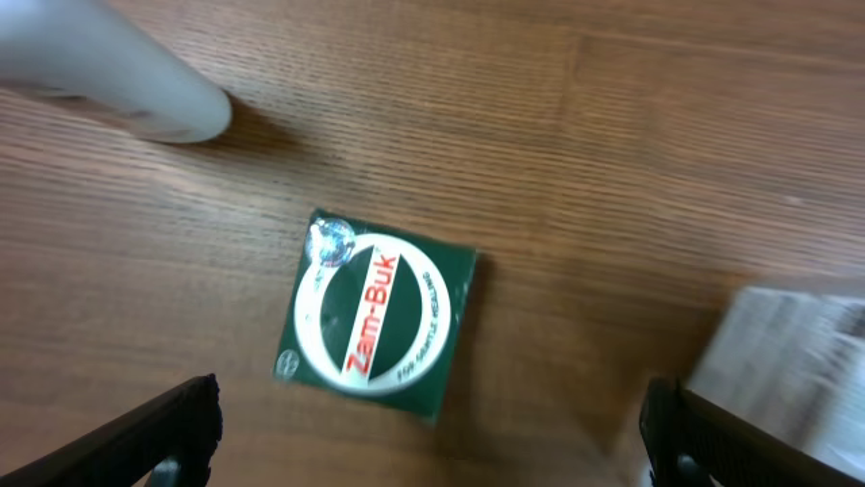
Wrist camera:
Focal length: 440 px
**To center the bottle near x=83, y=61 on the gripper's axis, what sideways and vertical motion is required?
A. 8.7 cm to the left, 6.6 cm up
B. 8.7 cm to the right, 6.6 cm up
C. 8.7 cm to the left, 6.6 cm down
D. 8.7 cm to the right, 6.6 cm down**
A

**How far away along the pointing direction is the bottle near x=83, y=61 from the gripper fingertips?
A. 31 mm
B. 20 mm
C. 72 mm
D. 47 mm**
D

